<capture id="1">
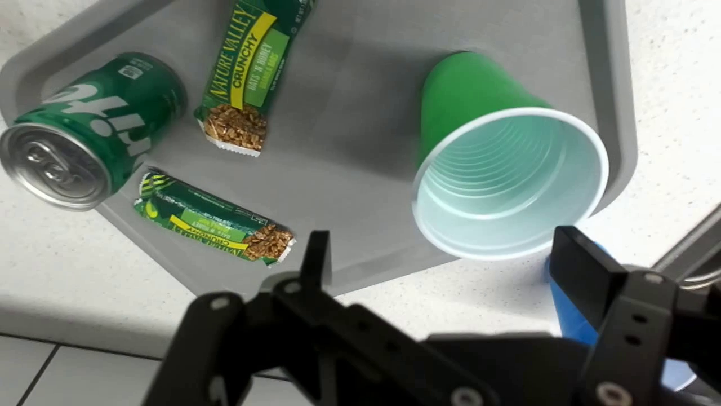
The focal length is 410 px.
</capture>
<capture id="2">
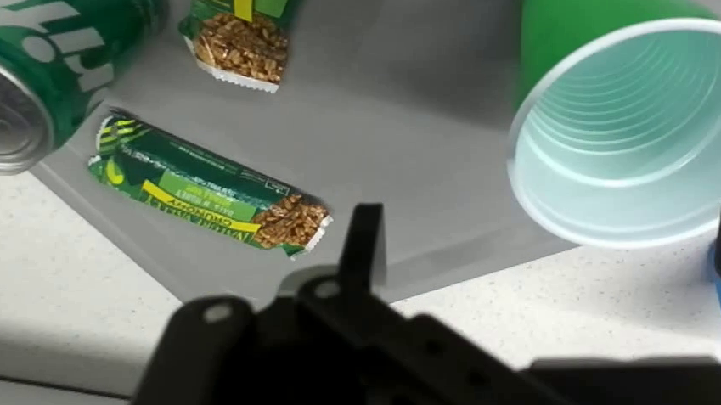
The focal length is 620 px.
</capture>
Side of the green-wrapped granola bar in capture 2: left.
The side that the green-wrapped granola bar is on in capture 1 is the left.
